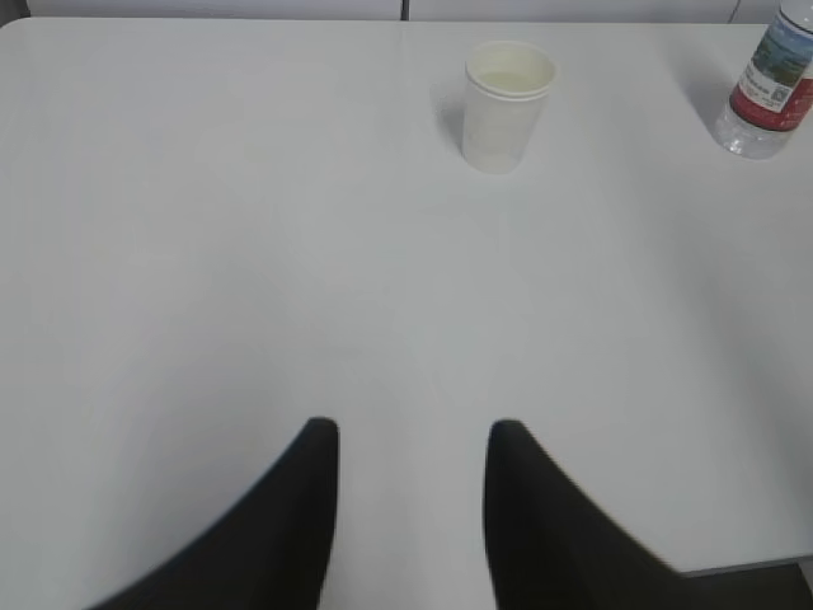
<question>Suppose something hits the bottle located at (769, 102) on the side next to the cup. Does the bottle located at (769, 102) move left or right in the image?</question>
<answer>Right</answer>
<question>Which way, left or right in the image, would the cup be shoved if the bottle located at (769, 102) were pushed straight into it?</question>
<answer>Left</answer>
